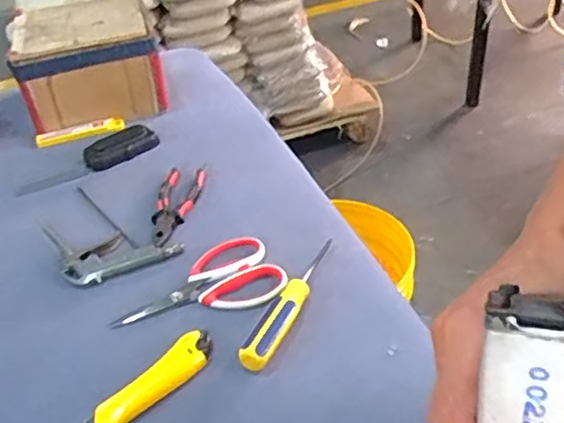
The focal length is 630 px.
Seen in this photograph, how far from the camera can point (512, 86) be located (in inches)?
94.24

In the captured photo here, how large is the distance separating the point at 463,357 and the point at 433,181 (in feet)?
6.141

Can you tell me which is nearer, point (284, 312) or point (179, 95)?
point (284, 312)

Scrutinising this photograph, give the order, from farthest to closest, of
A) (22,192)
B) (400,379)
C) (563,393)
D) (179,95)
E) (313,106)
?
1. (313,106)
2. (179,95)
3. (22,192)
4. (400,379)
5. (563,393)

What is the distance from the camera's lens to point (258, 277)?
68.8 cm

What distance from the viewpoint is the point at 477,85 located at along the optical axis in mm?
2386

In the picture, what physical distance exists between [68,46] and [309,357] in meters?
0.622

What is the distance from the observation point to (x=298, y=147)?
220.4 centimetres

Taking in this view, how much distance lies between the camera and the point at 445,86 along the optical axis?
8.041ft

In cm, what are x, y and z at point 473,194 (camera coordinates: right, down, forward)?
(60.1, -5.2, 203.2)

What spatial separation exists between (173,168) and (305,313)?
1.075 ft

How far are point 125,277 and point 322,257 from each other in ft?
0.739

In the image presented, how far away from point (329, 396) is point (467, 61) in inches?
85.70

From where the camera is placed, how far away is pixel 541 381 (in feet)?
0.765

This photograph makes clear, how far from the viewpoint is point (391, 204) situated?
201.1 centimetres

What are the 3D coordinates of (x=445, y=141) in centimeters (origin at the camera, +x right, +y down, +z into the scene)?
(56.3, -23.9, 223.7)

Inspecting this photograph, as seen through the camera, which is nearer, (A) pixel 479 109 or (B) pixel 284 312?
(B) pixel 284 312

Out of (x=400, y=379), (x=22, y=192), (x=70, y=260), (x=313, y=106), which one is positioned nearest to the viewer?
(x=400, y=379)

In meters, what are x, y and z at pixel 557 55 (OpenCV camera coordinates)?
(1.045, -0.591, 2.514)

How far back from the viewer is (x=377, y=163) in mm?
2155

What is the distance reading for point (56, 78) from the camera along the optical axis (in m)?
0.915

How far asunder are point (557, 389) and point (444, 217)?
177.8 centimetres

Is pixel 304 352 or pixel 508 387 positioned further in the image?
pixel 304 352
